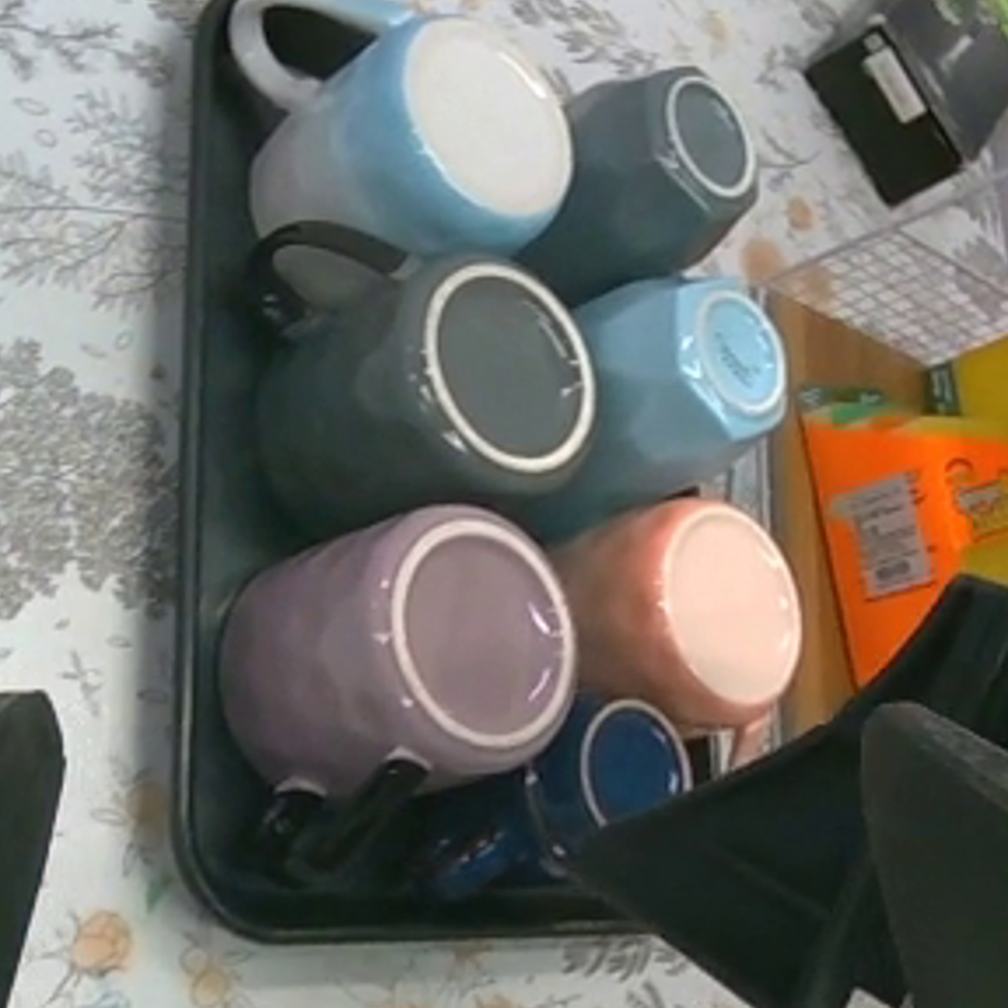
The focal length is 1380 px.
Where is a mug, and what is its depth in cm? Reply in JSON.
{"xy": [432, 145], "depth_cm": 44.0}
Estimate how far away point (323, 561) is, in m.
0.42
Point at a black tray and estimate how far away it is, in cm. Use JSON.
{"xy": [236, 530], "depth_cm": 46.6}
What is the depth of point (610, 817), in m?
0.43
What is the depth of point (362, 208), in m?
0.46
